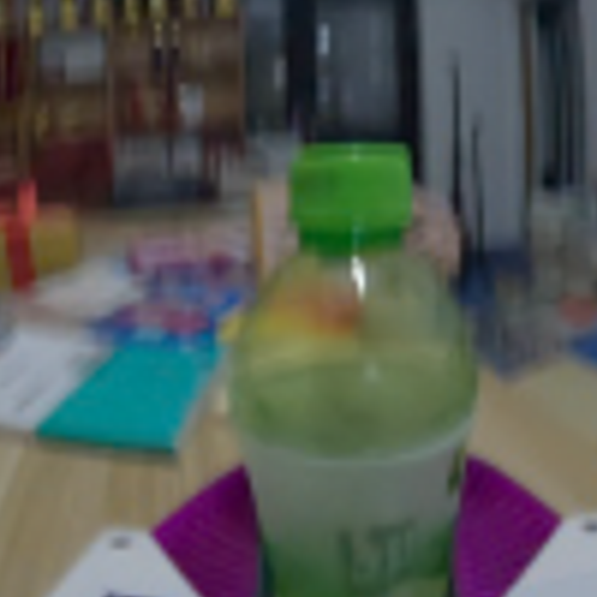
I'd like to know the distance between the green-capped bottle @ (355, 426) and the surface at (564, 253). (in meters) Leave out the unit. 2.27
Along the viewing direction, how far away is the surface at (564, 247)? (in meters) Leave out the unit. 2.04
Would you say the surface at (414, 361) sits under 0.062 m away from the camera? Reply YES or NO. NO
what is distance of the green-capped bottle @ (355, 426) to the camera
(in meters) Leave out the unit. 0.09
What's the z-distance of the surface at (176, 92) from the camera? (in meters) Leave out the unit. 2.88
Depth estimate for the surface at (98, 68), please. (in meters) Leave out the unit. 2.74
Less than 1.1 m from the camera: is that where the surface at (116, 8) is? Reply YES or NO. NO
